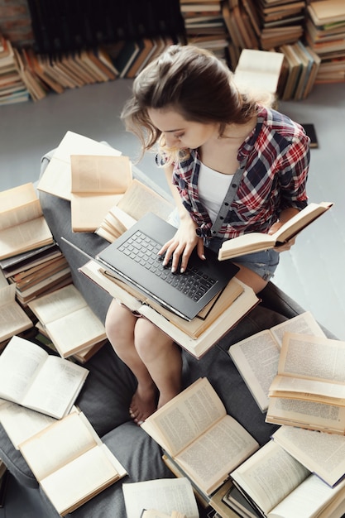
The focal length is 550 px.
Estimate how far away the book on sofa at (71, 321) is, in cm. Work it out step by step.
Edges: (50, 293), (85, 350)
Real span ≈ 23.6 cm
Span in the image = sqrt((85 - 50)^2 + (350 - 293)^2) = 67 px
Depth = focal length * real span / span in the image = 550 * 23.6 / 67 = 193.7 cm
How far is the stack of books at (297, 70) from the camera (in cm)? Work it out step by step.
Edges: (298, 40), (298, 100)
Real span ≈ 32.0 cm
Span in the image = 100 - 40 = 60 px
Depth = focal length * real span / span in the image = 550 * 32.0 / 60 = 293.3 cm
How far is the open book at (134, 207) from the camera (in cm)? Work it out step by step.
Edges: (150, 188), (109, 242)
Real span ≈ 23.0 cm
Span in the image = sqrt((150 - 109)^2 + (242 - 188)^2) = 68 px
Depth = focal length * real span / span in the image = 550 * 23.0 / 68 = 186.0 cm
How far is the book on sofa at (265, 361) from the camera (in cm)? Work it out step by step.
Edges: (244, 381), (325, 335)
Real span ≈ 27.1 cm
Span in the image = sqrt((325 - 244)^2 + (381 - 335)^2) = 93 px
Depth = focal length * real span / span in the image = 550 * 27.1 / 93 = 160.3 cm
